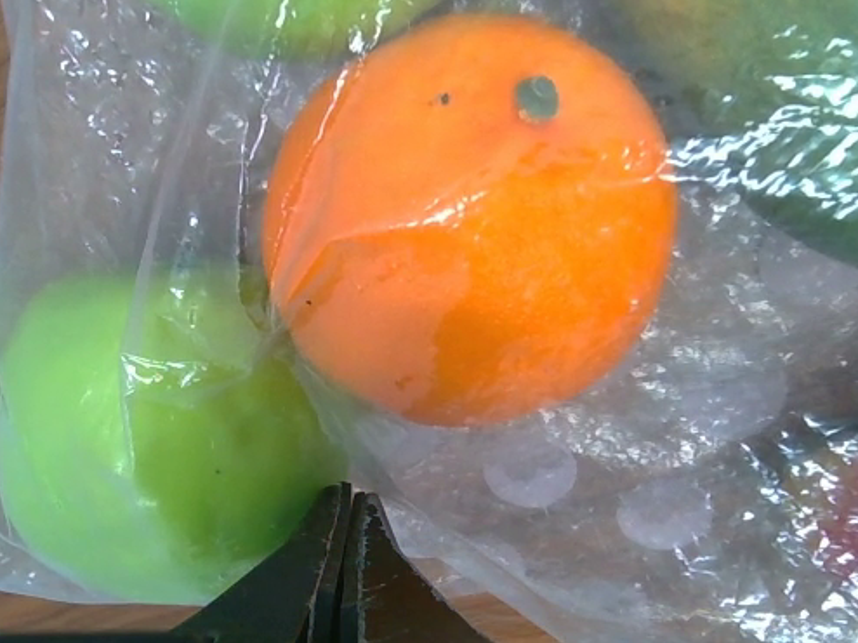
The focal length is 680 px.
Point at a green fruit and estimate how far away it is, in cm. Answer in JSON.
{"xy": [164, 454], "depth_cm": 11.7}
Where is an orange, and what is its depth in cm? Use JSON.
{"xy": [469, 225], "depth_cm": 10.3}
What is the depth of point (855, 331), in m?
0.15
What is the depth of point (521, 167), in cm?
10.3
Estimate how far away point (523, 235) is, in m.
0.10
